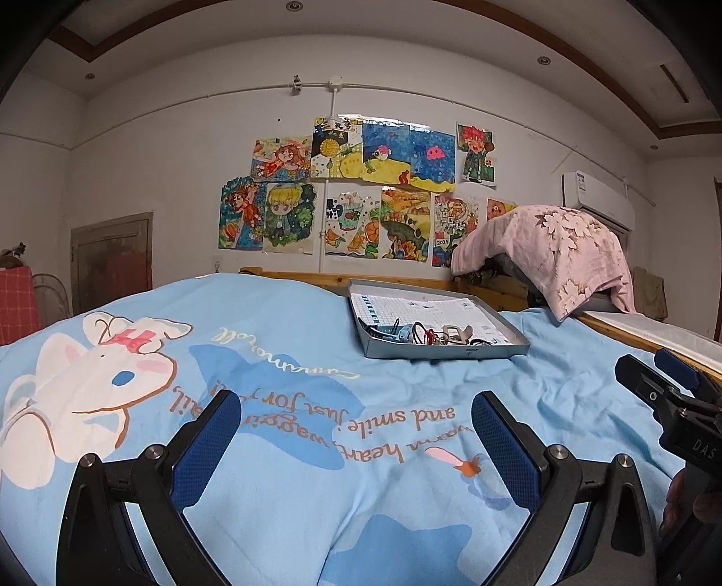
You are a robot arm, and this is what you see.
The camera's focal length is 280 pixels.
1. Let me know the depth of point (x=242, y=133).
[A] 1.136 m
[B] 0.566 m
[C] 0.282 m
[A] 1.136 m
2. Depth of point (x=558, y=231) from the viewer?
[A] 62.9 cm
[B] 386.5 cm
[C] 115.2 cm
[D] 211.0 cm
[A] 62.9 cm
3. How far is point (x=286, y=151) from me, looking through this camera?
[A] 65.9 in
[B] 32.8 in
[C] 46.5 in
[C] 46.5 in
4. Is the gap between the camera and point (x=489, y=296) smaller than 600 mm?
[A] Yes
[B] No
[B] No
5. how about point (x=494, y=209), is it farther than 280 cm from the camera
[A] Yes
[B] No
[B] No
